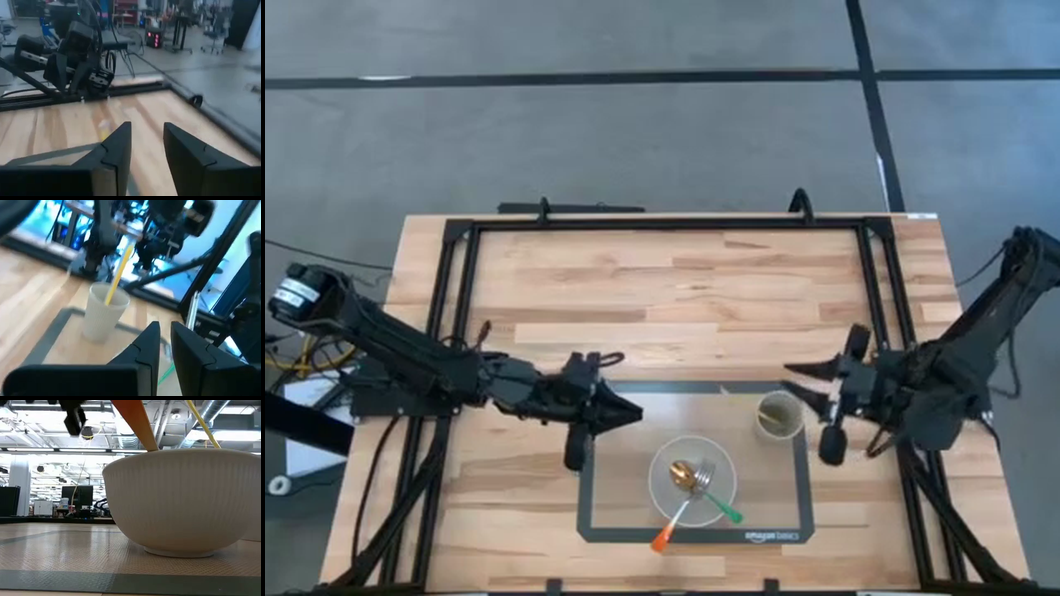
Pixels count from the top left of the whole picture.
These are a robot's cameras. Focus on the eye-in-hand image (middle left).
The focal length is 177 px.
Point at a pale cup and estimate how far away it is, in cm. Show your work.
Position in the image: (103, 317)
Edge pixels: (87, 303), (117, 321)
Apparent size = √((117 − 87)² + (321 − 303)²) = 35 px
True size ≈ 7.2 cm
Distance from the camera = focal length × true size ÷ apparent size = 177 × 7.2 ÷ 35 = 36.4 cm
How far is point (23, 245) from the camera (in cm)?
57.6
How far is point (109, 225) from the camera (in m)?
0.537
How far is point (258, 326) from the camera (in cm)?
186.6
